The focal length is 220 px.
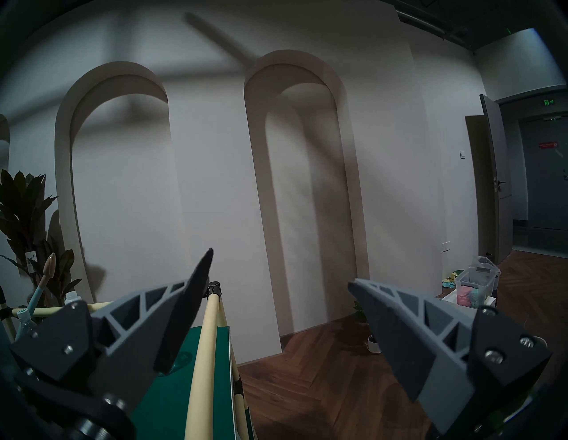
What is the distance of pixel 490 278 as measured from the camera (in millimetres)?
1124

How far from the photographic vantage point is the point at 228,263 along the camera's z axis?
1.416m

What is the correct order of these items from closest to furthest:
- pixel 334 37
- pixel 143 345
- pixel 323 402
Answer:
pixel 143 345 → pixel 323 402 → pixel 334 37

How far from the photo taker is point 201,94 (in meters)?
1.323

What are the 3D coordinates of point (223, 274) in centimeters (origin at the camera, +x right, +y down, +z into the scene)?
(-37.8, 35.9, 141.3)

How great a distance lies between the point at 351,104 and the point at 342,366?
1868 millimetres

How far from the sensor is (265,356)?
4.927 feet

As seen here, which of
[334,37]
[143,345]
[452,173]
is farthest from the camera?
[452,173]

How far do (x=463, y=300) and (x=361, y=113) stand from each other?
1486 mm

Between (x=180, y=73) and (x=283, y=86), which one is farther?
(x=283, y=86)

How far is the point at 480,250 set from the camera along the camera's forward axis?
2.378m

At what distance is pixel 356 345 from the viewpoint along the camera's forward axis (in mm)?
1467

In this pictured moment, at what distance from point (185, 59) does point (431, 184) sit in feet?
7.256

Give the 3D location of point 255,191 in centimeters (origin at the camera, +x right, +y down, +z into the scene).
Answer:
(-16.9, -19.1, 143.6)

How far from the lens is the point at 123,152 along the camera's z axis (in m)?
1.372

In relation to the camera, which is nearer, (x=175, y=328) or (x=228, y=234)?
(x=175, y=328)

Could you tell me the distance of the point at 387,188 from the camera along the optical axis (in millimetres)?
1696

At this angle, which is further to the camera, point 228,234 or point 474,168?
point 474,168

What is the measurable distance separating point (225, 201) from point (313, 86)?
1.228 m

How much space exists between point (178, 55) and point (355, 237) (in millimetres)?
1883

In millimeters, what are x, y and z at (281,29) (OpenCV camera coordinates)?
(1, -1442, 1439)

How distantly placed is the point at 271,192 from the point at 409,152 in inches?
48.54

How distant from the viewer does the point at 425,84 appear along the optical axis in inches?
82.14
